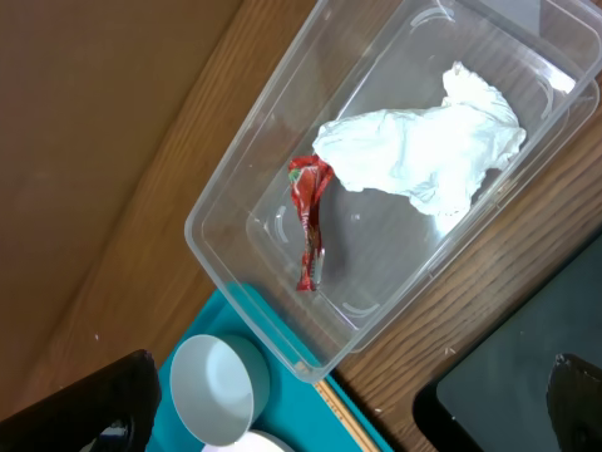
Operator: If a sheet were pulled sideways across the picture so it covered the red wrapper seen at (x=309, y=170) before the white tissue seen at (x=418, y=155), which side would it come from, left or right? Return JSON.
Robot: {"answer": "left"}
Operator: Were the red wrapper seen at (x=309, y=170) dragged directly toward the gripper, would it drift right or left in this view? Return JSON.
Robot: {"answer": "right"}
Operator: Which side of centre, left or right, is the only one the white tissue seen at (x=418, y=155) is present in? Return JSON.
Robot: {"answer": "right"}
